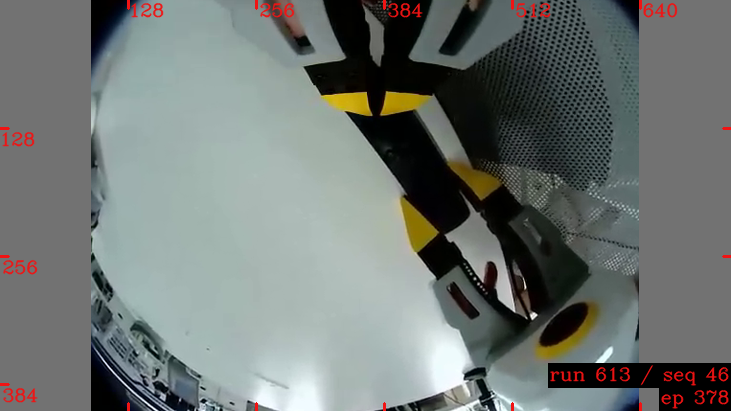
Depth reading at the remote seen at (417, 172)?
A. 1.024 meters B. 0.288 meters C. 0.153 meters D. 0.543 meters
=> C. 0.153 meters
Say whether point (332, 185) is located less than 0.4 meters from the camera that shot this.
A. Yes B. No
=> A. Yes
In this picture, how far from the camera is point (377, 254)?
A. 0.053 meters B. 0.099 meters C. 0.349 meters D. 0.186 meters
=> D. 0.186 meters
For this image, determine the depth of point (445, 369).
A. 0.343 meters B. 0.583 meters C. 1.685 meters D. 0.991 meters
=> A. 0.343 meters
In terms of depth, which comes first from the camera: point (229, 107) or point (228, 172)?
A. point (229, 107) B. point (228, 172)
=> A. point (229, 107)
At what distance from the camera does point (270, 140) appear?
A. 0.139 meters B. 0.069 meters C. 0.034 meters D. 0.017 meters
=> A. 0.139 meters
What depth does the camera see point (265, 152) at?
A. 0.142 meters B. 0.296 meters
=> A. 0.142 meters
